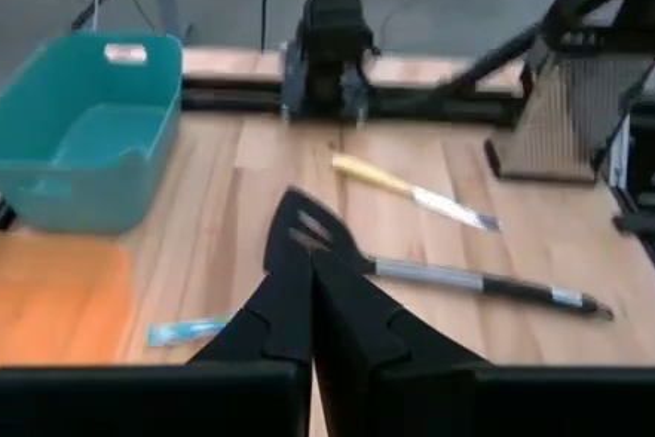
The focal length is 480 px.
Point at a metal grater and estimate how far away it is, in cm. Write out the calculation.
Position in the image: (590, 61)
Endpoints: (532, 47), (631, 101)
Span in the image = √((631 − 532)² + (101 − 47)²) = 113 px
True span ≈ 12.5 cm
Distance = focal length × true span / span in the image = 480 × 12.5 / 113 = 53.1 cm
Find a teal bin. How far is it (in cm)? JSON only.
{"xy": [69, 146], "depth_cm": 66.1}
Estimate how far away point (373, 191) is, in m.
0.60
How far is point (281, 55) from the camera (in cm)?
81.0
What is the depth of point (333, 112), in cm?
68.1
